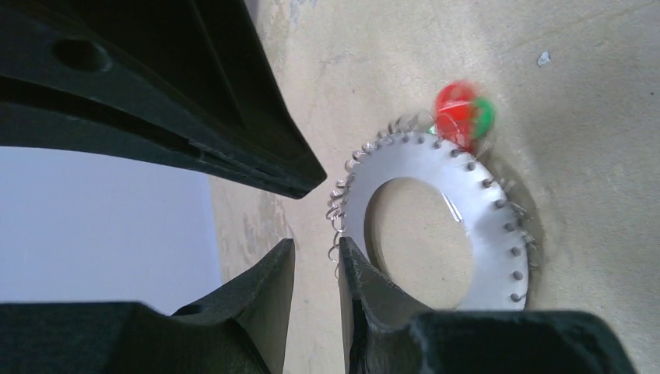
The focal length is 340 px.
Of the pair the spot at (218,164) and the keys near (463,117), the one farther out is the keys near (463,117).
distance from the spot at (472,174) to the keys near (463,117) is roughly 31 millimetres
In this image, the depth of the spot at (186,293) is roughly 621 millimetres.
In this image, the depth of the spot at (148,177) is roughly 637 millimetres.
